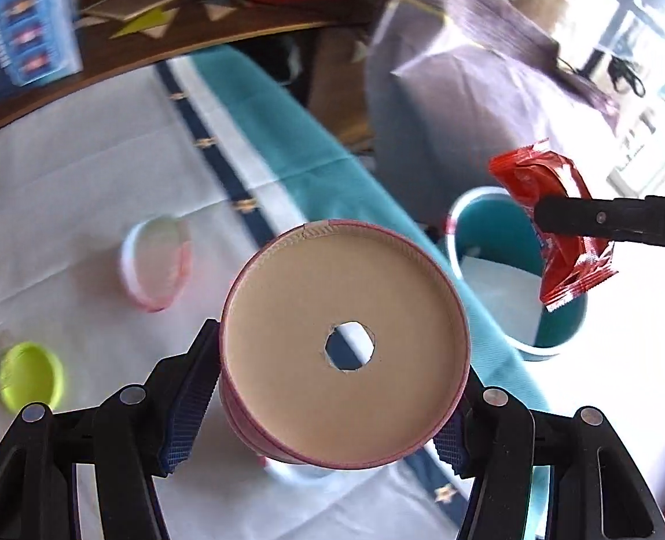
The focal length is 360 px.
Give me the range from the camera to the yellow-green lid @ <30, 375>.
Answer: 7.1 inches
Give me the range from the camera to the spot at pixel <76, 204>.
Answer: 9.8 inches
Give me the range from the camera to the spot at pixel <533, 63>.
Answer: 22.8 inches
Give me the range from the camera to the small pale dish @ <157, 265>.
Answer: 9.3 inches
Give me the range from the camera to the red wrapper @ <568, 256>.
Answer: 6.2 inches
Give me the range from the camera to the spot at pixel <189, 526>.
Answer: 6.6 inches
